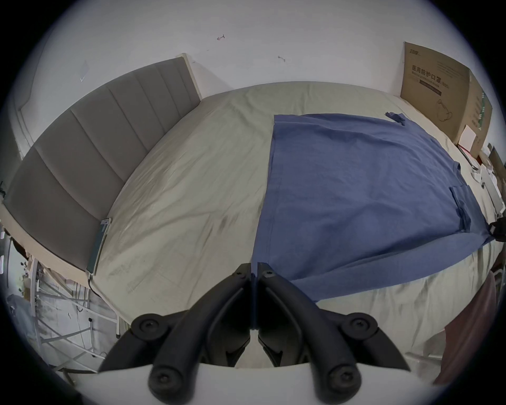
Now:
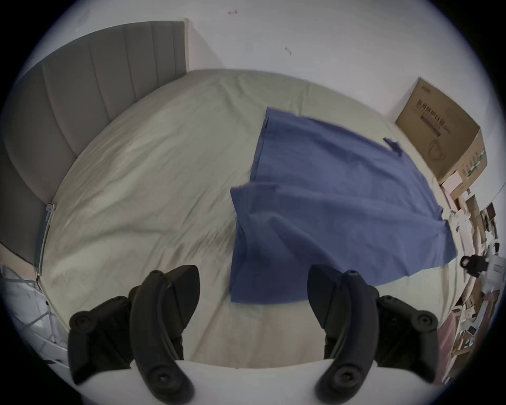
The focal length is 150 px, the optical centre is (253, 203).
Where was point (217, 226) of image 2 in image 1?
[249, 201]
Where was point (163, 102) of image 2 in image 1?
[190, 129]
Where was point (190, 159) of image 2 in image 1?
[224, 165]
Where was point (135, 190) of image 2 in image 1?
[186, 192]
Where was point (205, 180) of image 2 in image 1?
[237, 175]
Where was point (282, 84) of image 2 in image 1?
[285, 91]
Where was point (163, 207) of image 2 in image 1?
[210, 197]
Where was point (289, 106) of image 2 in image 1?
[293, 110]
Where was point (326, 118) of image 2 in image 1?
[327, 111]
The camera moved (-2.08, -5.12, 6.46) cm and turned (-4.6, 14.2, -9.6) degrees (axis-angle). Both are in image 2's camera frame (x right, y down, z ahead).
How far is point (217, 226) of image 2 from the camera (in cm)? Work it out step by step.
Same point in image 1: (249, 201)
Lens distortion: small
With the camera's turn undone = (249, 201) rotated by (4.6, -14.2, 9.6) degrees = (212, 185)
Disparity in y = 185 - 226 = -41 px
Pixels from centre = 185 - 203 = -18 px
Depth = (focal length · move down - pixels from centre · move ahead) / disparity = (150 · (-5.12) - (-18) · 6.46) / (-41) = (-768 - (-116.28)) / (-41) = -651.72 / (-41) = 15.9 cm
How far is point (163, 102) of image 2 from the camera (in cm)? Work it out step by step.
Same point in image 1: (190, 129)
Lens distortion: too large to triangulate
Estimated depth ≈ 32.9 cm
